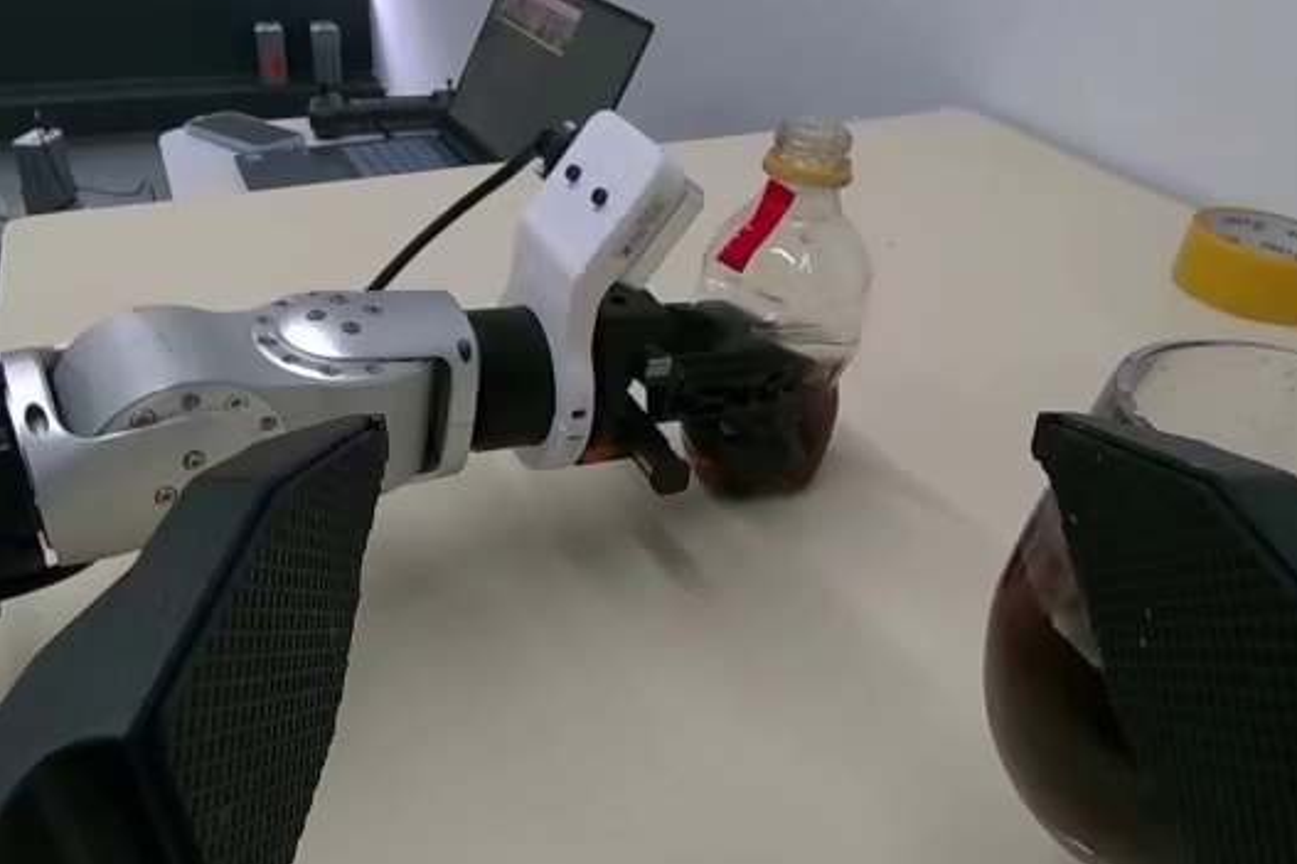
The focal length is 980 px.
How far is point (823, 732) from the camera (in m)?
0.31
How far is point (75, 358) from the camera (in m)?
0.27
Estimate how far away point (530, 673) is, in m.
0.32
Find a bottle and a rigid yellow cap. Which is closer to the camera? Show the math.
Bottle: pixel (786, 259), depth ≈ 37.5 cm
Rigid yellow cap: pixel (1268, 267), depth ≈ 57.7 cm
Comparison: 37.5 < 57.7
Closer: bottle
